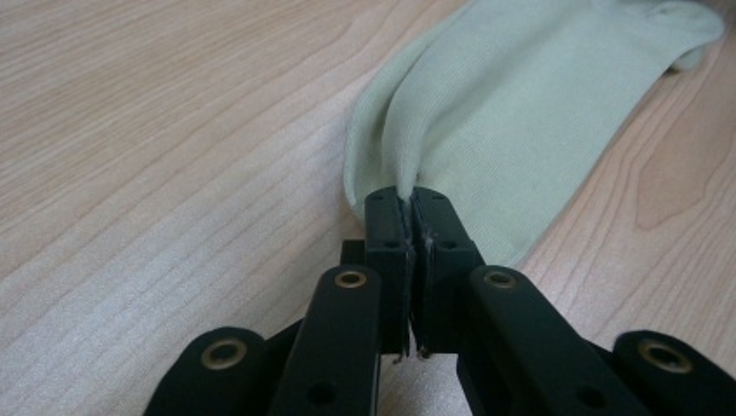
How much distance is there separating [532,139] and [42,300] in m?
0.146

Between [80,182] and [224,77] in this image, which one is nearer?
[80,182]

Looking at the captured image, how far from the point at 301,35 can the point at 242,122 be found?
4.6cm

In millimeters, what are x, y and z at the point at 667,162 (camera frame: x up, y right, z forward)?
(18, 113, 141)

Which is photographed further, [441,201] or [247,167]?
[247,167]

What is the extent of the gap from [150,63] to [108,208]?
56 millimetres

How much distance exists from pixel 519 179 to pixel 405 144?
0.037 m

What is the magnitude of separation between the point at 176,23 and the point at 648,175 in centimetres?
18.4

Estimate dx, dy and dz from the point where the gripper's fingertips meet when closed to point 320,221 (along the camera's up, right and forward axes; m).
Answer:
(0.004, -0.024, 0.001)

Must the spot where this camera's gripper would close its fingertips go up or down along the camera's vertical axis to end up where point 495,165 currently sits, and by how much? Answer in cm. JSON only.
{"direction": "up", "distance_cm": 2.0}

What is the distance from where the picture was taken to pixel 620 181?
0.135m

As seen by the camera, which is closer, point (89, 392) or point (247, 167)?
point (89, 392)

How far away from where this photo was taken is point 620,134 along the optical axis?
5.53 inches

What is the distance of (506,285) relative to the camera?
7.0 cm

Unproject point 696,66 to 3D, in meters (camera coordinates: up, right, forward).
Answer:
(0.063, 0.146, 0.167)

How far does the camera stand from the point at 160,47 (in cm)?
13.4

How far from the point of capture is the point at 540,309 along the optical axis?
6.3 cm

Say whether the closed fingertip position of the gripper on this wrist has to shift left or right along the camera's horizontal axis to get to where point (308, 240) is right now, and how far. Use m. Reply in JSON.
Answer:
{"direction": "left", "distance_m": 0.027}

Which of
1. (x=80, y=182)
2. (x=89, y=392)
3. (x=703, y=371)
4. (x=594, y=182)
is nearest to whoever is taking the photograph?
(x=703, y=371)

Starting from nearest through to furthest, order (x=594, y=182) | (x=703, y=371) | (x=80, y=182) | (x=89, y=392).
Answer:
(x=703, y=371)
(x=89, y=392)
(x=80, y=182)
(x=594, y=182)

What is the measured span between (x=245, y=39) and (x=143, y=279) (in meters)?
0.093

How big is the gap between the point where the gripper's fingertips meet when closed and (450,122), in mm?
38

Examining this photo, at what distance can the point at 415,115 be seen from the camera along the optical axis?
108 millimetres

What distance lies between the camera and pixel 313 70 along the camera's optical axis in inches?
5.47

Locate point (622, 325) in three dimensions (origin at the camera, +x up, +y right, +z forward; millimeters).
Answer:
(-35, 76, 112)

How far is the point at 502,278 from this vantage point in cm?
7.2

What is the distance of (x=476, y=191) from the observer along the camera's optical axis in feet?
0.349
